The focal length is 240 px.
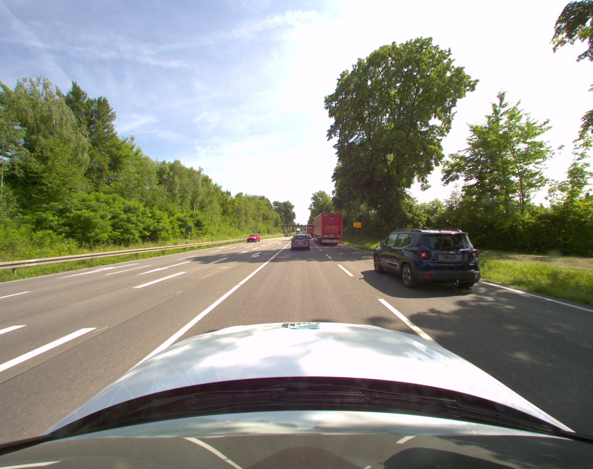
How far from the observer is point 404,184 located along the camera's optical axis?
2175cm

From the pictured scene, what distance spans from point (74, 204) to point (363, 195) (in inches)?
1051

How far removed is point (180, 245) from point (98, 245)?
9.63 m

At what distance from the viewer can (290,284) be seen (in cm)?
730

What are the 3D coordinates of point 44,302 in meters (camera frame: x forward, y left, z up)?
(6.24, 6.54, -1.75)

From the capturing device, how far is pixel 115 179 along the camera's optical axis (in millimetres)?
29246

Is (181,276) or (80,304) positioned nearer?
(80,304)

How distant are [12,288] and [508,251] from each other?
997 inches

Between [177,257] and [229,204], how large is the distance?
2086 inches

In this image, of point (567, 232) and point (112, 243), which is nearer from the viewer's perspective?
point (567, 232)

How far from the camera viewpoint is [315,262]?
12.4 meters

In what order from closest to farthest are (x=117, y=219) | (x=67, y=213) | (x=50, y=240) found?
(x=50, y=240) → (x=67, y=213) → (x=117, y=219)

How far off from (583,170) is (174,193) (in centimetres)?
4382

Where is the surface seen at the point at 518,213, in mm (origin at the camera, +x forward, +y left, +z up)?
(13572, -12804, 1160)

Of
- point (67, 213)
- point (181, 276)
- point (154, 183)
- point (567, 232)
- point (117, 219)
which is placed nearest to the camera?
point (181, 276)

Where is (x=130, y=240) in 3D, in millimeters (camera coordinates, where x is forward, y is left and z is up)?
(23875, 16508, -619)

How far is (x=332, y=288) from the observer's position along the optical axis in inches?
259

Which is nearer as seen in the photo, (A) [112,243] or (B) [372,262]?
(B) [372,262]

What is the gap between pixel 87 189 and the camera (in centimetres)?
2341

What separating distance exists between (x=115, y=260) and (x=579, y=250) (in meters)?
29.0

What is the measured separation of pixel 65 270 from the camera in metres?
13.2

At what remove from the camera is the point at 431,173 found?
19673mm

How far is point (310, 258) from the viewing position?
14.9 m
